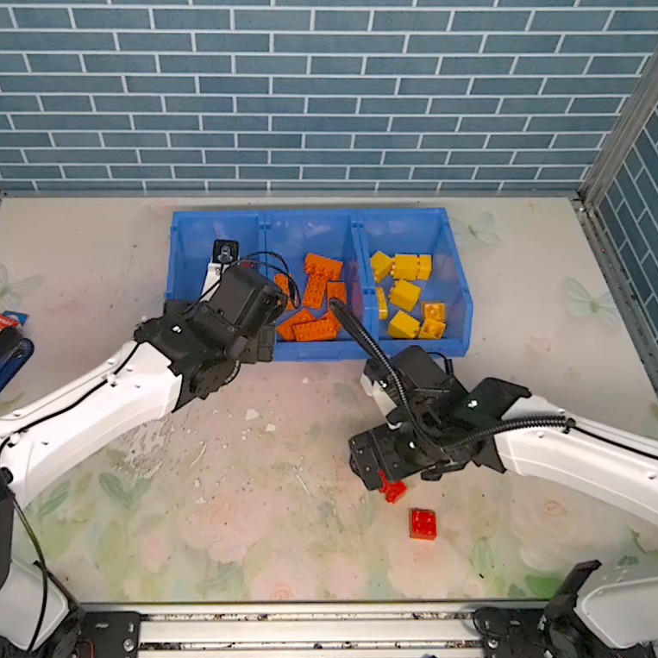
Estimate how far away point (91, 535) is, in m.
0.84
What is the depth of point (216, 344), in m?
0.65
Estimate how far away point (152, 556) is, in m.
0.83
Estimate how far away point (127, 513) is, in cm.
86.2
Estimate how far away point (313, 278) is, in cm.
110.7
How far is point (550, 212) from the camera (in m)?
1.24
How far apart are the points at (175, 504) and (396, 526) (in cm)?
30.1
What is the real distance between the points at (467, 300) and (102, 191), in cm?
73.9
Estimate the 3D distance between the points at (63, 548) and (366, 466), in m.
0.41
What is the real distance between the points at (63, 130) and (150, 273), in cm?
31.6
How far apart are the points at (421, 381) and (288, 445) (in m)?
0.31
